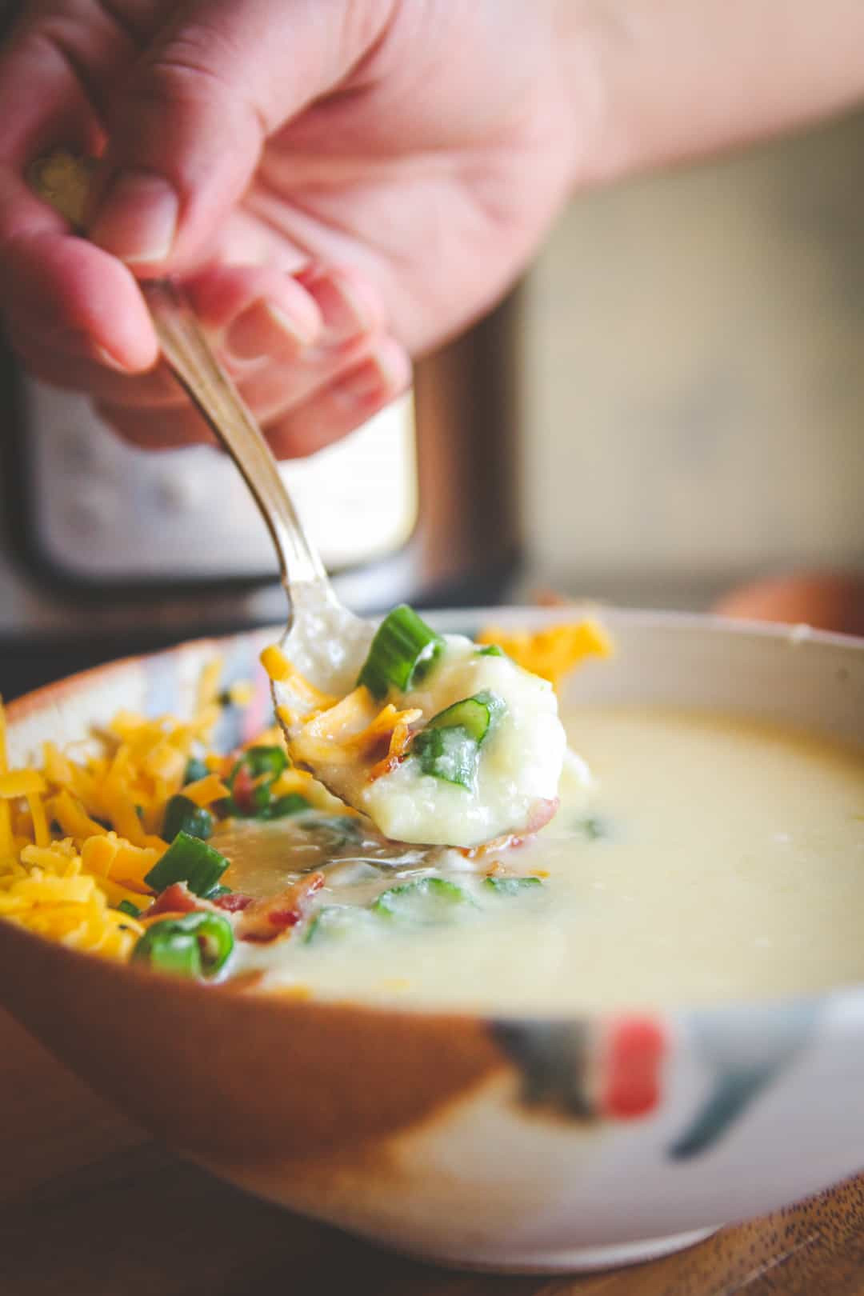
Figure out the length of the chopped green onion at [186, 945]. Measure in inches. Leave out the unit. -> 0.6
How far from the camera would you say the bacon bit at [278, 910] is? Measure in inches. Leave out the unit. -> 11.9
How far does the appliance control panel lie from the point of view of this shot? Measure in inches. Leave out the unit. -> 20.5
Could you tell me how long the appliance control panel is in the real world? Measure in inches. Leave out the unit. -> 4.1
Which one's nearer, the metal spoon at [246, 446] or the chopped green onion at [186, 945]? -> chopped green onion
